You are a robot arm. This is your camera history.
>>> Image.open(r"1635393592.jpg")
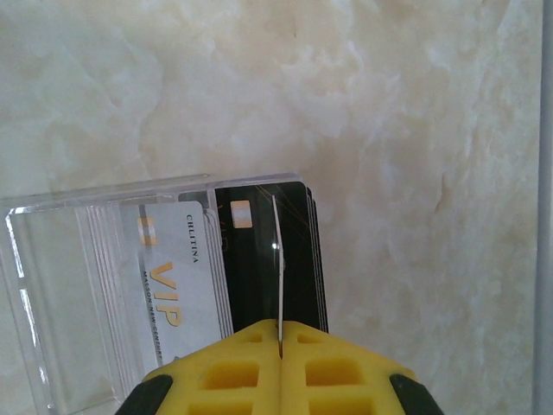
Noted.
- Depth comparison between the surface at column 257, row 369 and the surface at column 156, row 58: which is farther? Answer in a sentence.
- Between the surface at column 257, row 369 and the surface at column 156, row 58, the object deeper in the scene is the surface at column 156, row 58.
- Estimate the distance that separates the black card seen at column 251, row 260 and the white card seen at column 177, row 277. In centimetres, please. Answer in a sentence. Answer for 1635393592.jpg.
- Taking depth into account, the black card seen at column 251, row 260 and the white card seen at column 177, row 277 are 2.9 centimeters apart.
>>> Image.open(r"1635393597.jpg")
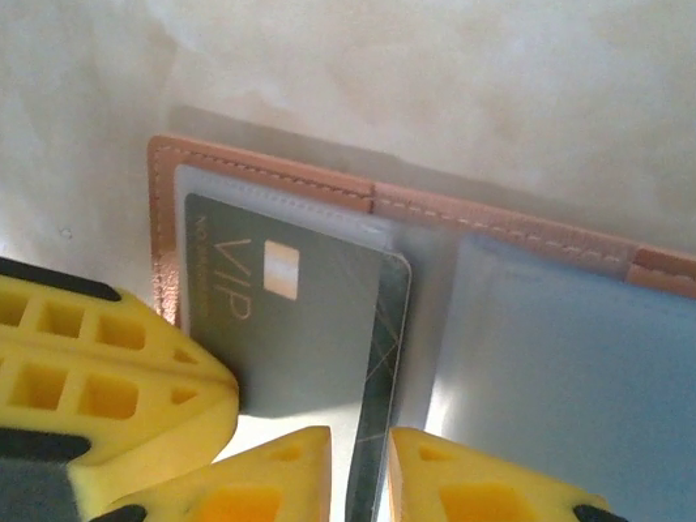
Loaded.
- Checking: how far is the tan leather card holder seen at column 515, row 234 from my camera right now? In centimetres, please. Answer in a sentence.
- The tan leather card holder seen at column 515, row 234 appears at a camera distance of 8.7 centimeters.
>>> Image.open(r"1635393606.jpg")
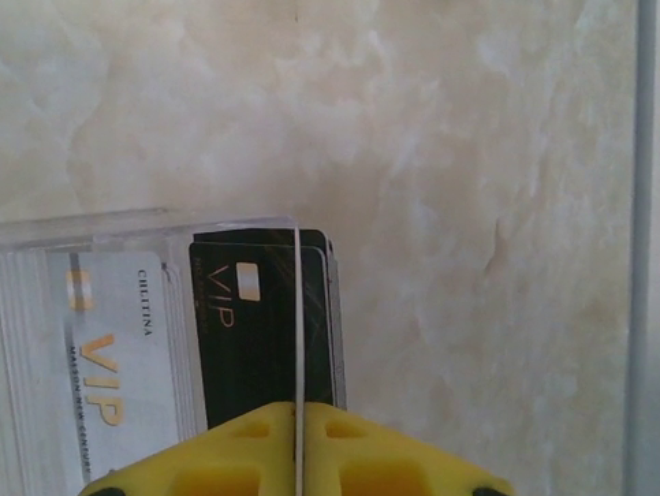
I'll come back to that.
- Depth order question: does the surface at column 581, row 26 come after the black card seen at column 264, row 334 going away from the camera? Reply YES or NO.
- YES
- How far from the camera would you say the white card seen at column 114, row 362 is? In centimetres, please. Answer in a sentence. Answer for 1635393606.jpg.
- The white card seen at column 114, row 362 sits 14.5 centimeters from the camera.
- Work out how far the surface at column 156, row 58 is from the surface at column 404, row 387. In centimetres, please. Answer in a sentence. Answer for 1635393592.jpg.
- The surface at column 156, row 58 and the surface at column 404, row 387 are 16.9 centimeters apart.
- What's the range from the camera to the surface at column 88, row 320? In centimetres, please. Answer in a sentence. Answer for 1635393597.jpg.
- Looking through the camera, the surface at column 88, row 320 is about 11.1 centimeters away.
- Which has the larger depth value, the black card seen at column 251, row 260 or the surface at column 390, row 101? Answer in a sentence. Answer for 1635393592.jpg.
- Looking at the black card seen at column 251, row 260 and the surface at column 390, row 101, the one further back is the surface at column 390, row 101.
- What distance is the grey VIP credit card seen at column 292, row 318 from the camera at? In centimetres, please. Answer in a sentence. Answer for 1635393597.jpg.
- The depth of the grey VIP credit card seen at column 292, row 318 is 10.6 centimeters.
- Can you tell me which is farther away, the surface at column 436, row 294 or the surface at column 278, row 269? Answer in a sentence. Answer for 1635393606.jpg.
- Given the surface at column 436, row 294 and the surface at column 278, row 269, the farther one from the lens is the surface at column 436, row 294.
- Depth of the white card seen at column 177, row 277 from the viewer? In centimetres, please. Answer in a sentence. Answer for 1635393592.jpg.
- The picture puts the white card seen at column 177, row 277 at a depth of 13.0 centimeters.
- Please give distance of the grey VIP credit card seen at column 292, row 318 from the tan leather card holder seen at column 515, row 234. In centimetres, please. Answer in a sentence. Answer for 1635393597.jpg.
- distance from the grey VIP credit card seen at column 292, row 318 to the tan leather card holder seen at column 515, row 234 is roughly 4.7 centimeters
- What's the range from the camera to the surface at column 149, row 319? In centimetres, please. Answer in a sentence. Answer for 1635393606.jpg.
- Looking through the camera, the surface at column 149, row 319 is about 14.0 centimeters away.
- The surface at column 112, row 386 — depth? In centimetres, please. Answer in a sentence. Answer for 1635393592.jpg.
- The distance between the camera and the surface at column 112, row 386 comes out to 16.7 centimeters.
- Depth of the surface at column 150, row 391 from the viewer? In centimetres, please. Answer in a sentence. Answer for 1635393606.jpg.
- Looking through the camera, the surface at column 150, row 391 is about 14.3 centimeters away.
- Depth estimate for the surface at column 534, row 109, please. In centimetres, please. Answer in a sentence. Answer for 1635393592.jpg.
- The z-distance from the camera to the surface at column 534, row 109 is 28.0 centimeters.
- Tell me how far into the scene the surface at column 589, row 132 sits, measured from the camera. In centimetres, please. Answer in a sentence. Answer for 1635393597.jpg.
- The camera is separated from the surface at column 589, row 132 by 7.8 centimeters.
